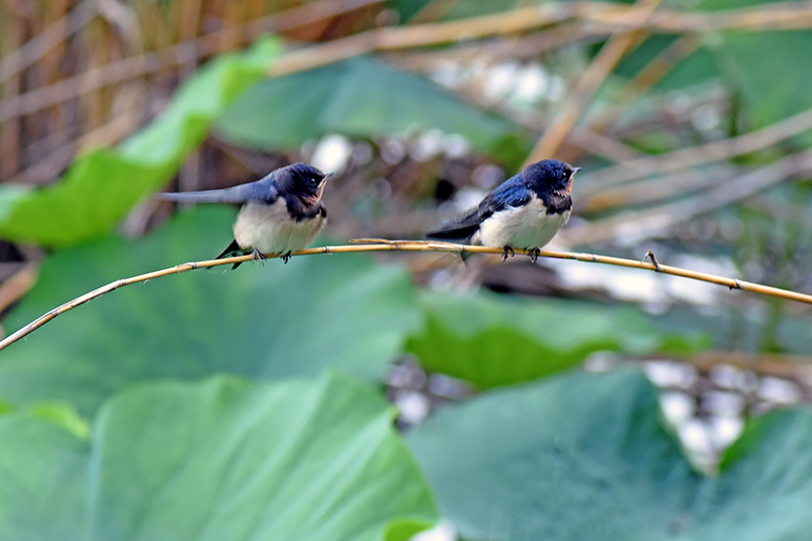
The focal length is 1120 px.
Question: Estimate the distance from the camera to the perched bird at 271,210. Answer in a sentence.
Answer: Along the camera's viewing axis, the perched bird at 271,210 is 99.3 cm out.

Question: What's the camera's distance to point 518,201? Answer in a sentence.
Answer: Point 518,201 is at a depth of 110.2 cm.

Question: At what distance from the camera does point 532,204 appear? Answer in a sentence.
Answer: Seen from the camera, point 532,204 lies at a depth of 109.0 cm.

Question: Roughly how far is point 310,212 from the perched bird at 271,210 in the actual scene? Answer in a sentence.
Answer: Measured in 3D, the distance from point 310,212 to the perched bird at 271,210 is 3.4 cm.

Question: What's the camera depth reading for point 310,212? Answer in a sentence.
Answer: From where the picture was taken, point 310,212 is about 99.3 cm away.

Question: Give an estimate of the distance between point 518,201 and point 532,204. Answer in a sentence.
Answer: distance from point 518,201 to point 532,204 is roughly 1.8 cm

Question: What's the distance to point 275,205 from the camera position? Answer in a sentence.
Answer: The depth of point 275,205 is 99.2 cm.

